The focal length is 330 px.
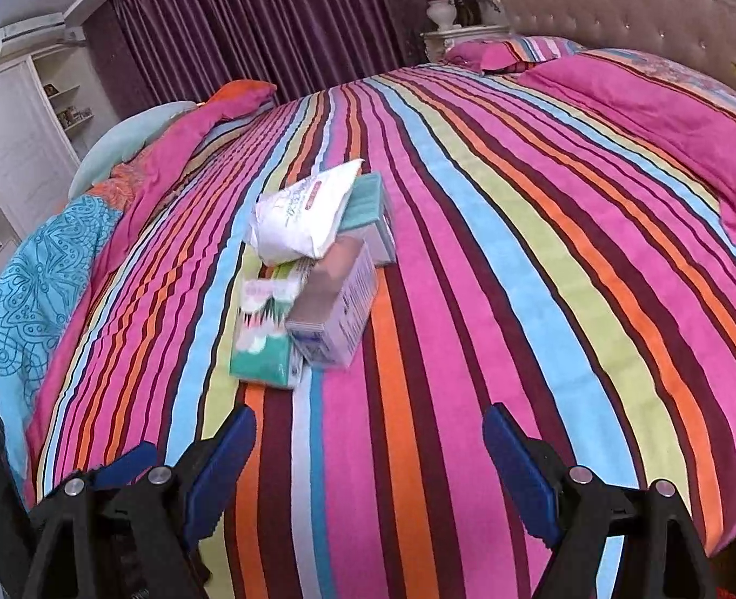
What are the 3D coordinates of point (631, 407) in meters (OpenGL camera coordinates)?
(0.148, -0.058, -0.135)

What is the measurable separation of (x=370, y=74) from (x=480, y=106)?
222.9cm

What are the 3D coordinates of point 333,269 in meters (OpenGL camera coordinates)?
(-0.022, 0.020, -0.216)

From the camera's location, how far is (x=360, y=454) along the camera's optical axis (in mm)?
171

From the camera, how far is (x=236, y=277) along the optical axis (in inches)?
13.13

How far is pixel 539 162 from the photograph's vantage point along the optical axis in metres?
0.333

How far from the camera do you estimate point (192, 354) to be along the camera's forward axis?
27.3cm

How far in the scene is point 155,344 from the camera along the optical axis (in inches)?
12.01

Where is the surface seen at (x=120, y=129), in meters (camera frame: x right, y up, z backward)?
(-0.738, 0.524, -0.689)

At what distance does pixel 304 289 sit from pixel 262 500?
0.442 feet

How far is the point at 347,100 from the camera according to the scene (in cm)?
86.2

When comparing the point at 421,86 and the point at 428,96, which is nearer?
the point at 428,96

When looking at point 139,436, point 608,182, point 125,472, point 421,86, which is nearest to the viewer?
point 125,472

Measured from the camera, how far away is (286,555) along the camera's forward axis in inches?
5.49

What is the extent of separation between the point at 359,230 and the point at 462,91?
0.645 metres

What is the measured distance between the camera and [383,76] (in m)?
1.127

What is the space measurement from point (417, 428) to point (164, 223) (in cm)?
63.9

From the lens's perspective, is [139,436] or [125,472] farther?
[139,436]

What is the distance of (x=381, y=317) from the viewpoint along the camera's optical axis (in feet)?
0.779

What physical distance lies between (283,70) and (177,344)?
268.3 cm

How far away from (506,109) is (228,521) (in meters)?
0.682

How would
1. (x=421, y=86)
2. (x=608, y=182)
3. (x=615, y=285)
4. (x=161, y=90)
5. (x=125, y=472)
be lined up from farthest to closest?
(x=161, y=90)
(x=421, y=86)
(x=608, y=182)
(x=615, y=285)
(x=125, y=472)
